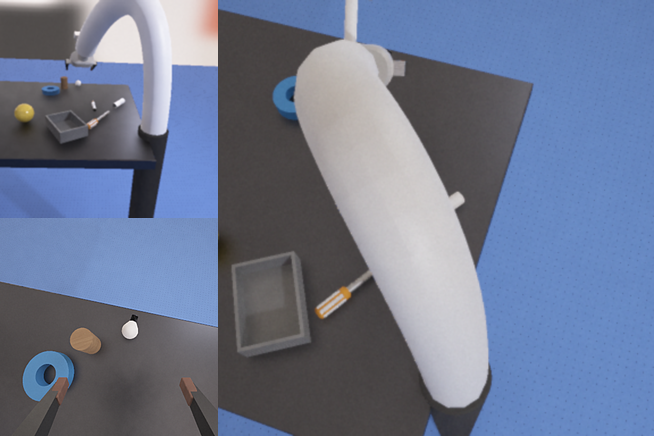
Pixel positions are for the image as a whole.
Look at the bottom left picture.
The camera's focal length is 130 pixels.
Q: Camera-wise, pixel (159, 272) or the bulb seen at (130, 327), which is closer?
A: the bulb seen at (130, 327)
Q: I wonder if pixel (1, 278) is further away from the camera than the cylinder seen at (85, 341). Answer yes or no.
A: yes
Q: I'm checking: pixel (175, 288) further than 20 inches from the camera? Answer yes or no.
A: yes
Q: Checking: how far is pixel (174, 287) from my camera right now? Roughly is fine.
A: 1.09 metres
